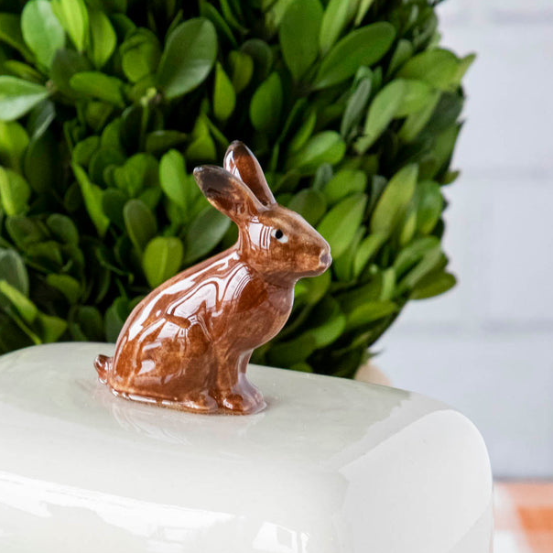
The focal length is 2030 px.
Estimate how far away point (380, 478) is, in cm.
42.7
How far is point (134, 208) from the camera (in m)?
0.567
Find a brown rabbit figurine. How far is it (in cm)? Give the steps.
Pixel: (218, 301)
Opposite edges: (159, 402), (276, 203)
Size in the image = √((276 - 159)² + (402 - 203)²) = 231 px
Physical size ≈ 5.2 cm
Depth = focal length × physical size / size in the image = 2030 × 5.2 / 231 = 45.7 cm
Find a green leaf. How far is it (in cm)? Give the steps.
Pixel: (354, 53)
Opposite edges: (312, 85), (394, 26)
Size in the image = √((394 - 312)² + (85 - 26)²) = 101 px
Physical size ≈ 2.9 cm
Depth = focal length × physical size / size in the image = 2030 × 2.9 / 101 = 58.3 cm
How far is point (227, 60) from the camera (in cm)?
57.2
